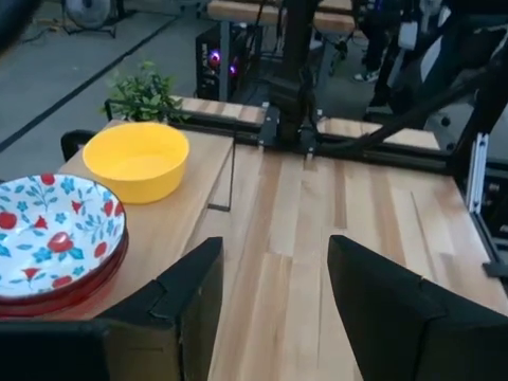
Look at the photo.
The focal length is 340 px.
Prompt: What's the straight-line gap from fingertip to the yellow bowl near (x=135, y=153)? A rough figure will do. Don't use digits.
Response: thirty-six centimetres

